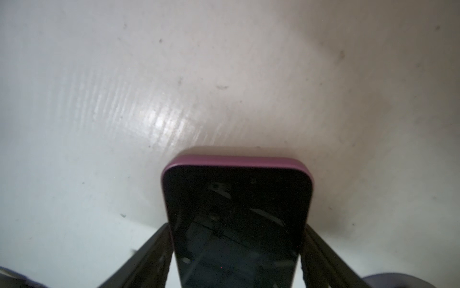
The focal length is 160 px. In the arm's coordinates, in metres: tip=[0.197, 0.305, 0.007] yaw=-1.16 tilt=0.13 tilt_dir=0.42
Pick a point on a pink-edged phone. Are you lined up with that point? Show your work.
Pink-edged phone: pixel (237, 202)
Spot straight below the gripper: (234, 233)
Error right in the image ≈ 0.001 m
Error up in the image ≈ 0.029 m
Image right, in the arm's axes = (cos(yaw), sin(yaw)) = (cos(-1.16), sin(-1.16)) = (0.399, -0.917)
Image up, in the arm's axes = (-sin(yaw), cos(yaw)) = (0.917, 0.399)
Move = error right × image right + error up × image up = 0.001 × (0.399, -0.917) + 0.029 × (0.917, 0.399) = (0.027, 0.011) m
Goal = tip + move = (0.197, 0.305) + (0.027, 0.011) = (0.224, 0.316) m
Length of the move = √(0.027² + 0.011²) = 0.029 m
Lined up (within 0.02 m)? 0.029 ≥ 0.02, so no
